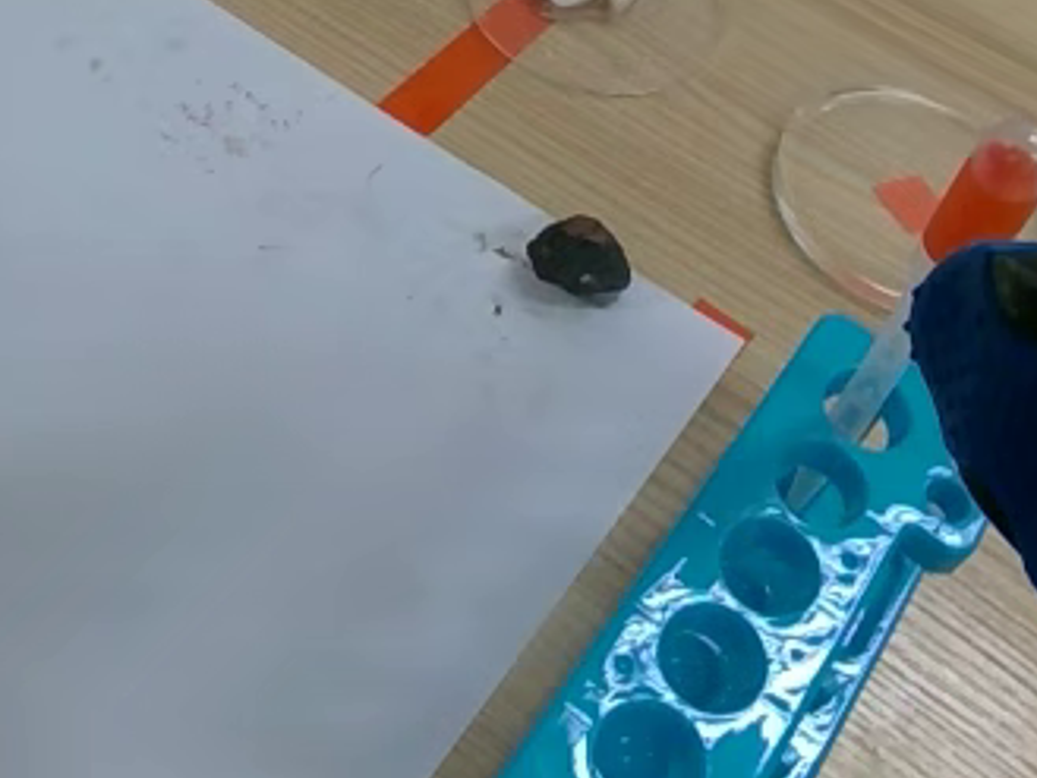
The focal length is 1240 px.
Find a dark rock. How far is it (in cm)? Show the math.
Pixel: (575, 256)
Endpoints: (553, 229), (608, 298)
Apparent size = √((608 − 553)² + (298 − 229)²) = 88 px
Physical size ≈ 2.5 cm
Distance from the camera = focal length × physical size ÷ apparent size = 1240 × 2.5 ÷ 88 = 35.2 cm
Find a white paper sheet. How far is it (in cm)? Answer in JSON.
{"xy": [269, 455], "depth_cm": 30.7}
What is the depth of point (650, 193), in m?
0.378
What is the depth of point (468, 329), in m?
0.338
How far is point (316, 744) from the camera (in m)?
0.268
